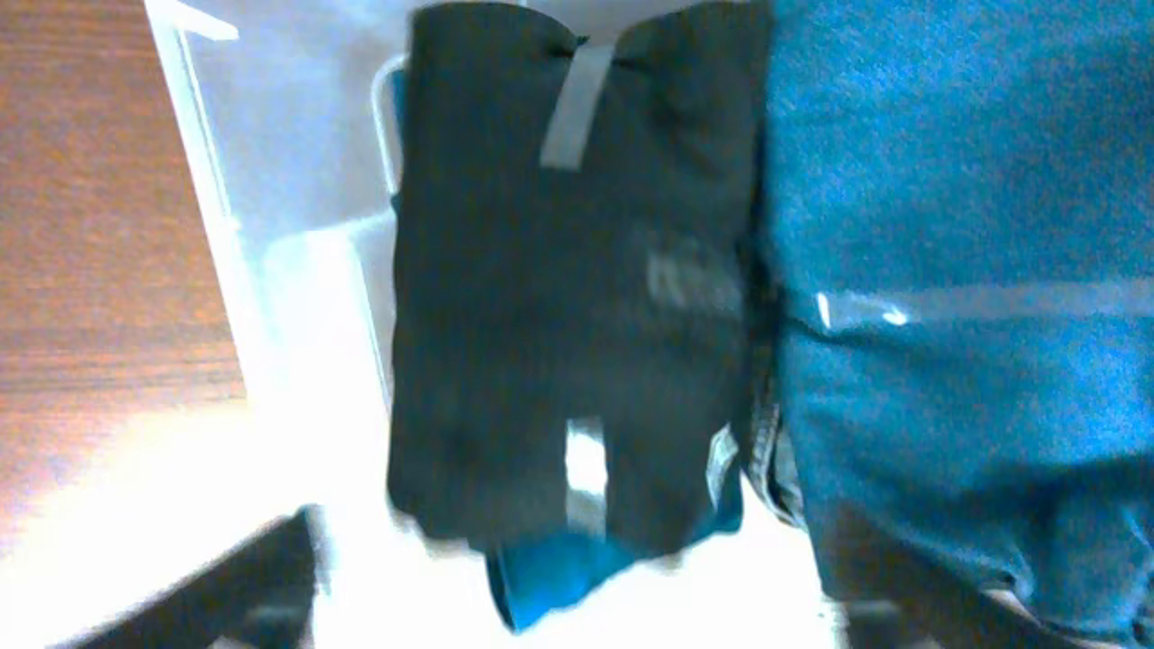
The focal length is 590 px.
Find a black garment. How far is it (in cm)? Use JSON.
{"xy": [570, 318], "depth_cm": 18.5}
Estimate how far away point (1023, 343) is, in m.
0.211
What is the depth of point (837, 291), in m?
0.215
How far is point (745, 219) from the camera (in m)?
0.204
